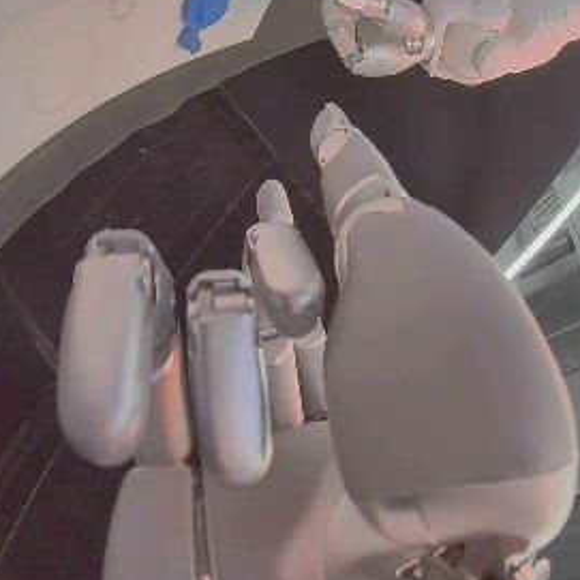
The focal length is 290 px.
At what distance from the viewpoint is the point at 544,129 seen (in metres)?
0.787

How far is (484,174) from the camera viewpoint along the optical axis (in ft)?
3.079

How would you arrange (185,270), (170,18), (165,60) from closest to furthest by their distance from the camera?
(170,18), (165,60), (185,270)

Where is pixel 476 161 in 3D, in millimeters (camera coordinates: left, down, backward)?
(-724, -401, -923)

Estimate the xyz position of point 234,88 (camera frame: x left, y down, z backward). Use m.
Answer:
(0.192, -0.492, -0.812)

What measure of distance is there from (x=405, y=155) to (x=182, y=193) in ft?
2.571

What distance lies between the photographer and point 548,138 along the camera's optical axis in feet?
2.621

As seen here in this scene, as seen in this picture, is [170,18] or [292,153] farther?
[292,153]

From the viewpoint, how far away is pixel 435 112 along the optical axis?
871mm

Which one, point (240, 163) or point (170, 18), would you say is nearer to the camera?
point (170, 18)

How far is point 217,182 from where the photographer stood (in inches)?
31.99

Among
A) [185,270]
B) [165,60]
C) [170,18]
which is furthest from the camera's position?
[185,270]

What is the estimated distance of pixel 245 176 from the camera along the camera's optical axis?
2.789 ft

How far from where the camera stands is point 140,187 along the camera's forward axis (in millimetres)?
703

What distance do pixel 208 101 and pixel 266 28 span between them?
43.7cm

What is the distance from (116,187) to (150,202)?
0.097 metres

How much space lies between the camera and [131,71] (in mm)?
235

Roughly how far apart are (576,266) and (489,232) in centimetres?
200.6

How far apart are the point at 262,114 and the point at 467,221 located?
0.891 meters

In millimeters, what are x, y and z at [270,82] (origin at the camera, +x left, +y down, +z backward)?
(82, -537, -850)

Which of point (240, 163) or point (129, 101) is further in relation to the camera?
point (240, 163)

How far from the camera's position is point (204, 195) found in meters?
0.795

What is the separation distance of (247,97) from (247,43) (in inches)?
18.76
